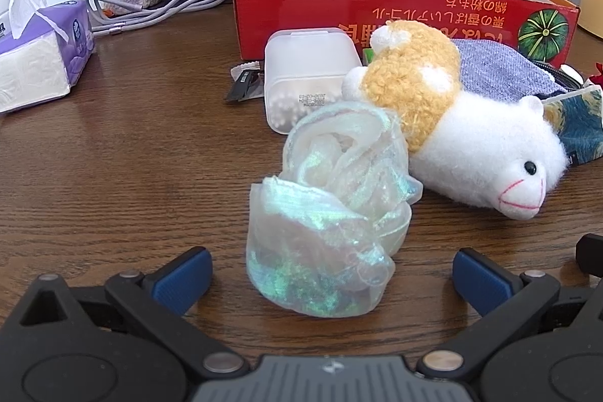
### What's the actual width across the iridescent plastic bag at (328, 223)?
Options: 0.109 m | 0.052 m
0.052 m

